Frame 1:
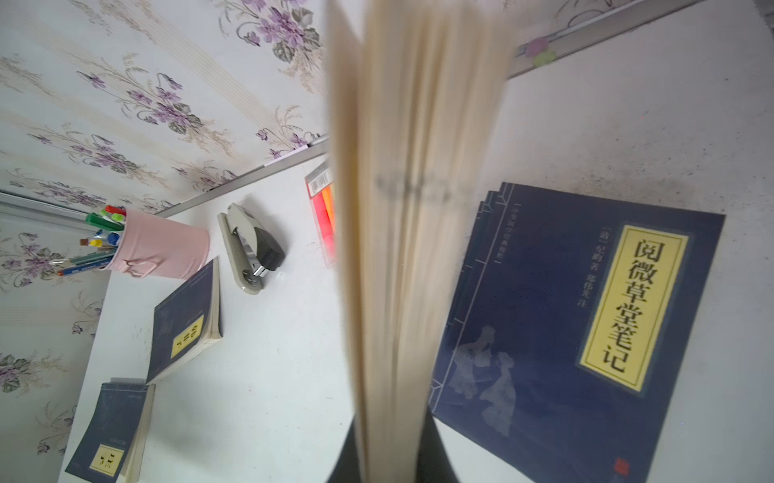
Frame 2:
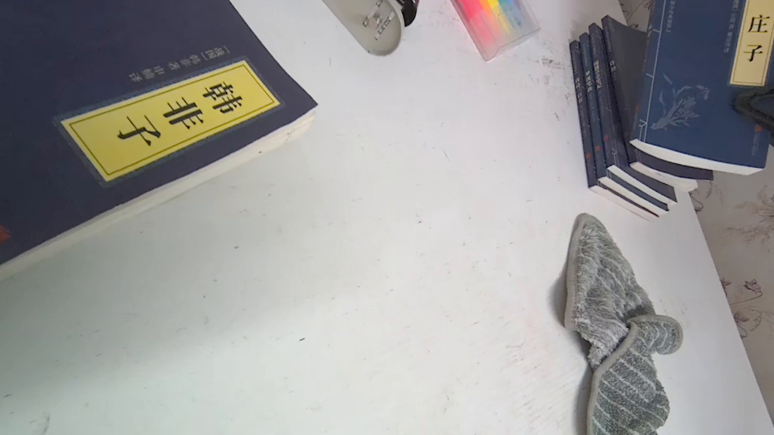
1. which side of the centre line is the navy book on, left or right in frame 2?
right
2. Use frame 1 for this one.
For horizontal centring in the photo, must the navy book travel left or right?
right
